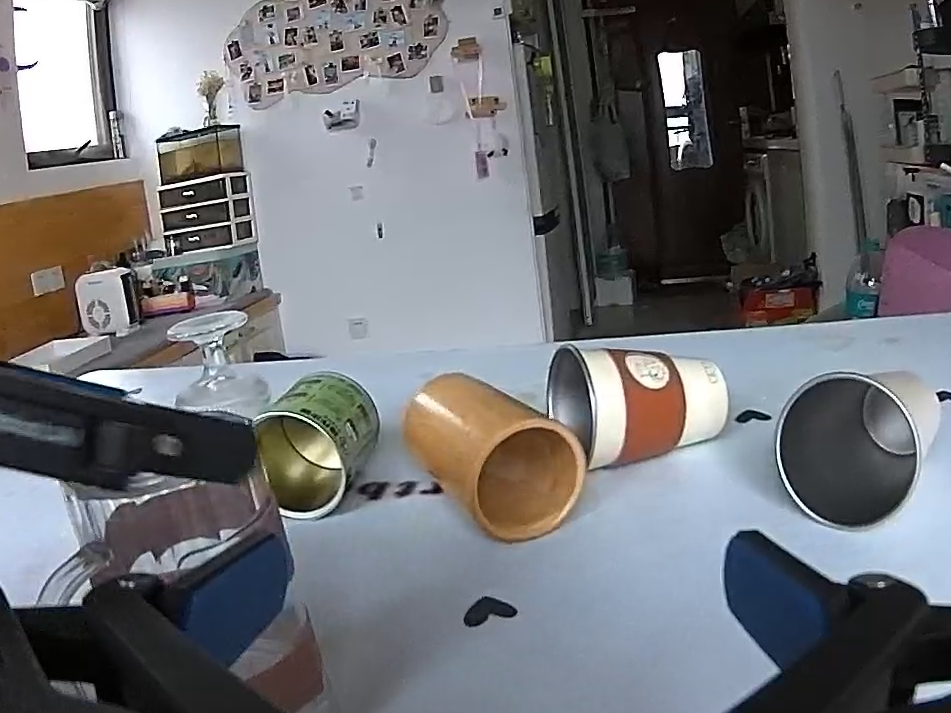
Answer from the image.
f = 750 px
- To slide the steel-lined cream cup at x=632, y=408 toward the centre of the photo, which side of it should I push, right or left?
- right
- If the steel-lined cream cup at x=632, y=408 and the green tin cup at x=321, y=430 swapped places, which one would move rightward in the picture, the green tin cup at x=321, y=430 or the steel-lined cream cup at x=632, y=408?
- the green tin cup
